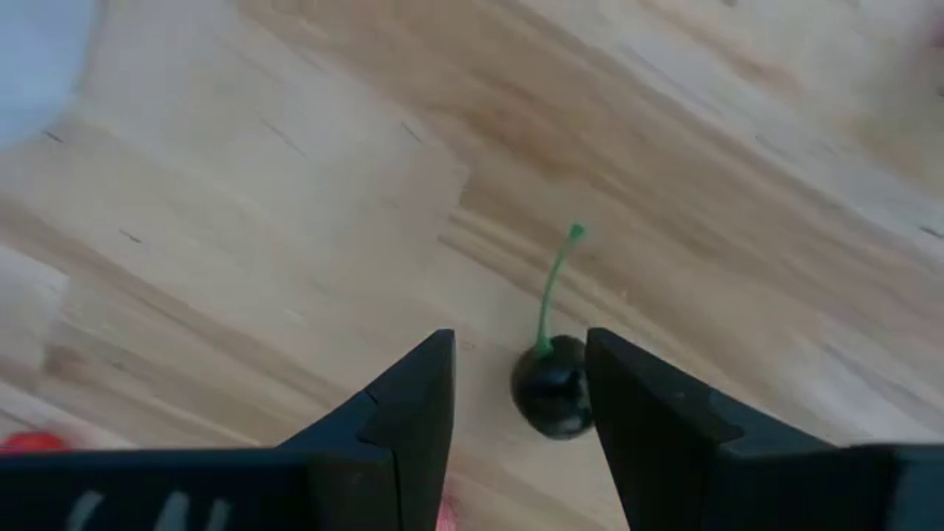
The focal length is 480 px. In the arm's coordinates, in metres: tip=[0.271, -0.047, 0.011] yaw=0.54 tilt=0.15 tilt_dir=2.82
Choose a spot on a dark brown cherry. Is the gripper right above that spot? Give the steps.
Dark brown cherry: pixel (553, 391)
Where the gripper would land: (527, 312)
Gap right in the image ≈ 0.007 m
Gap up in the image ≈ -0.018 m
Image right, in the arm's axes = (cos(yaw), sin(yaw)) = (cos(0.54), sin(0.54)) = (0.858, 0.514)
Image up, in the arm's axes = (-sin(yaw), cos(yaw)) = (-0.514, 0.858)
Move = gap right × image right + gap up × image up = 0.007 × (0.858, 0.514) + (-0.018) × (-0.514, 0.858) = (0.015, -0.012) m
New position = tip + move = (0.271, -0.047) + (0.015, -0.012) = (0.286, -0.059) m
Distance to move = √(0.015² + (-0.012)²) = 0.019 m
Lined up (within 0.02 m)? 0.019 < 0.02, so yes
